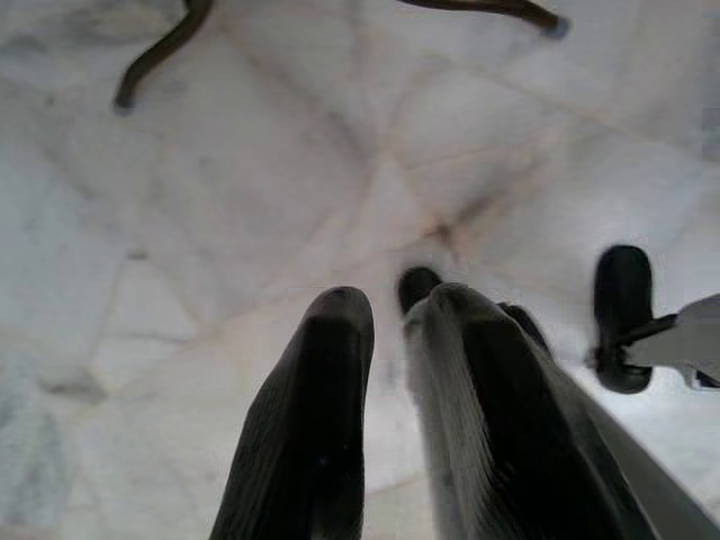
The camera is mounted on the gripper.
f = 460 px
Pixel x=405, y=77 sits 0.64 metres from the camera.
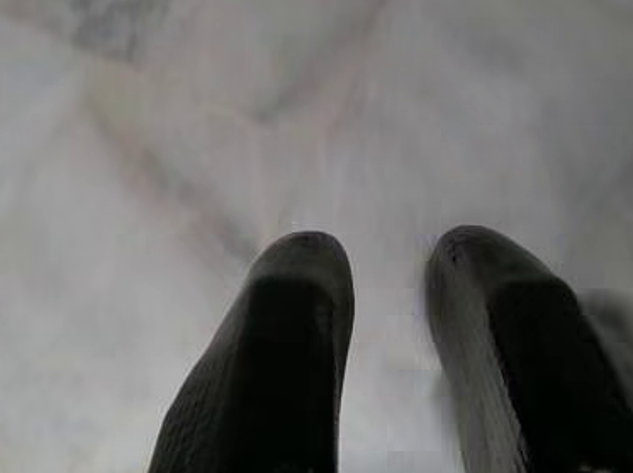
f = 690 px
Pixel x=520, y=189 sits 0.64 metres from the camera.
